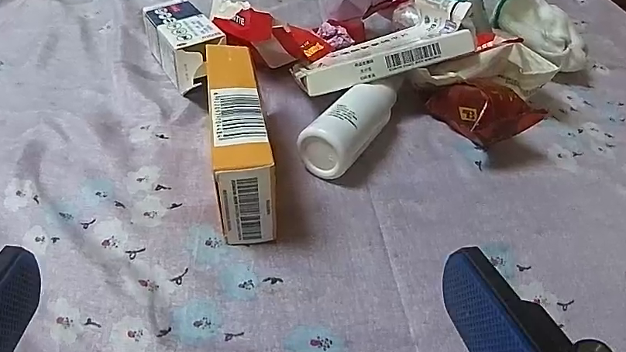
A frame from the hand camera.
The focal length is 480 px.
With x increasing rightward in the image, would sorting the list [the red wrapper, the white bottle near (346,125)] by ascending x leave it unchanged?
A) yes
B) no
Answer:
B)
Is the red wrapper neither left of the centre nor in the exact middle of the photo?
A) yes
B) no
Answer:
A)
